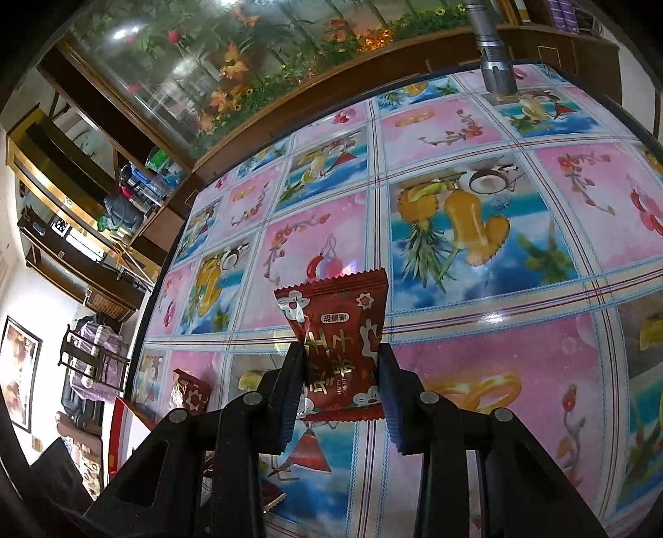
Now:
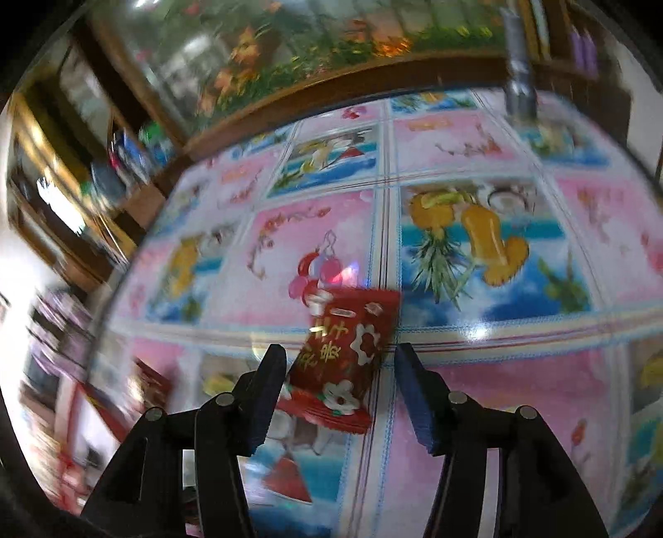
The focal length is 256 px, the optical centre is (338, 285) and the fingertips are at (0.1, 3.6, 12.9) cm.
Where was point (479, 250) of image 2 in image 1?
[461, 234]
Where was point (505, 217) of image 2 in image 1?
[486, 198]
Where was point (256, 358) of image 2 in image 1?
[280, 354]
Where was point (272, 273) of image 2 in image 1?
[286, 279]
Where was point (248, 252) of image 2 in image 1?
[264, 263]
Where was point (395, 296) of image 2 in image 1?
[385, 286]
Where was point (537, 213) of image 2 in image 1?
[518, 189]
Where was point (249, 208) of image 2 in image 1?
[260, 223]
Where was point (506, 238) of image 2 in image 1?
[487, 219]
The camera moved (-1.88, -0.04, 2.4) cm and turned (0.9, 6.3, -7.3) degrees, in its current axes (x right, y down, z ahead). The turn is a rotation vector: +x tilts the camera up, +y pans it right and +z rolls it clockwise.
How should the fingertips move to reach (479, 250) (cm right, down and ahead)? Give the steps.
Same point in image 1: (461, 234)
Lens distortion: too large to triangulate
Depth by eye ≈ 14.2 cm
Right of the camera ≈ 8.9 cm
Down from the camera ≈ -2.2 cm
Offset = (right, down, depth) - fingertips = (8.9, -2.2, 14.2) - (0.1, 3.6, 12.9) = (8.8, -5.8, 1.3) cm
If I closed now, would that point be between the fingertips? no
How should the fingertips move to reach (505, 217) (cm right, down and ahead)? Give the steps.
Same point in image 1: (486, 198)
Lens distortion: too large to triangulate
Depth by eye ≈ 14.8 cm
Right of the camera ≈ 11.8 cm
Down from the camera ≈ -4.8 cm
Offset = (right, down, depth) - fingertips = (11.8, -4.8, 14.8) - (0.1, 3.6, 12.9) = (11.7, -8.4, 1.9) cm
If I closed now, would that point be between the fingertips? no
